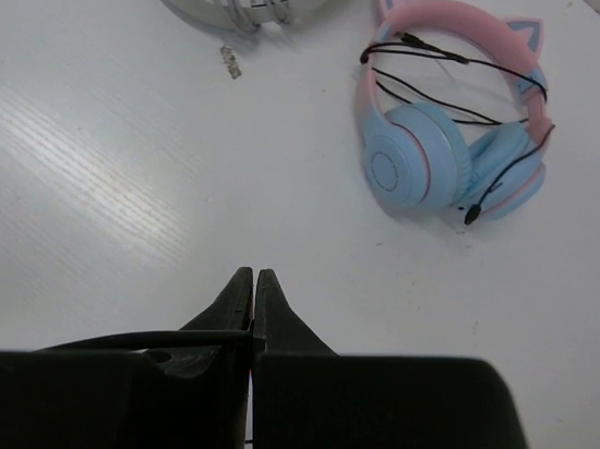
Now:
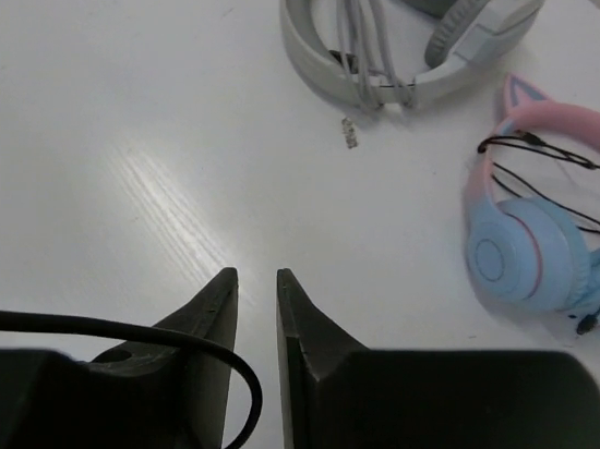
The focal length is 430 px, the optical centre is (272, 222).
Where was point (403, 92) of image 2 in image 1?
[277, 9]
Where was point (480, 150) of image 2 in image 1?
[363, 61]
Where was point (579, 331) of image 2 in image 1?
[467, 222]
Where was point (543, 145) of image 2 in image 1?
[421, 45]
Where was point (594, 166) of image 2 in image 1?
[467, 60]
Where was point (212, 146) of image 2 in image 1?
[83, 102]
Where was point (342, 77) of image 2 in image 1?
[209, 2]
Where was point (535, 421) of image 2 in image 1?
on the gripper
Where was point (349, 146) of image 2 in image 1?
[233, 76]
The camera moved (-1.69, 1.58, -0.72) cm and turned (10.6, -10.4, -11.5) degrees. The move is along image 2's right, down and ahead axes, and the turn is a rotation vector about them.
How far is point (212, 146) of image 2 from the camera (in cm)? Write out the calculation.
In image 1: (83, 102)
Lens distortion: small
Corrected for the turn = (83, 102) rotated by (-10.6, 10.4, 11.5) degrees = (192, 164)
Shift in x = 192 − 212 = -20 px
Pixels from centre = 192 − 272 = -80 px
Depth = (focal length × move right − pixels from centre × move ahead) ÷ shift = (430 × (-1.69) − (-80) × (-0.72)) ÷ (-20) = (-726.7 − 57.6) ÷ (-20) = -784.3 ÷ (-20) = 39.2 cm
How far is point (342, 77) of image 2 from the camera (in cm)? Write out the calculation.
In image 1: (209, 2)
Lens distortion: small
Corrected for the turn = (209, 2) rotated by (-10.6, 10.4, 11.5) degrees = (323, 95)
Shift in x = 323 − 342 = -19 px
Pixels from centre = 323 − 272 = 51 px
Depth = (focal length × move right − pixels from centre × move ahead) ÷ shift = (430 × (-1.69) − 51 × (-0.72)) ÷ (-19) = (-726.7 − (-36.72)) ÷ (-19) = -689.98 ÷ (-19) = 36.3 cm
